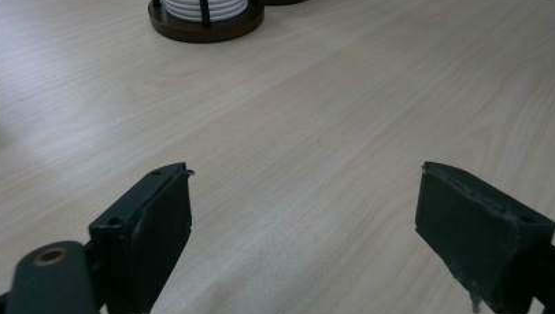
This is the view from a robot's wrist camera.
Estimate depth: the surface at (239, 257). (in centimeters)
13.4 cm
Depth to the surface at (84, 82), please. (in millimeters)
214 mm
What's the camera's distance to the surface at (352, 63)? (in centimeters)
24.3 cm
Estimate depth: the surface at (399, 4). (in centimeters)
32.2 cm
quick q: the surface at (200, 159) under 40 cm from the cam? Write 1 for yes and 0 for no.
1
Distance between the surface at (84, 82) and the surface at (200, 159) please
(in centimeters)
11.8 cm
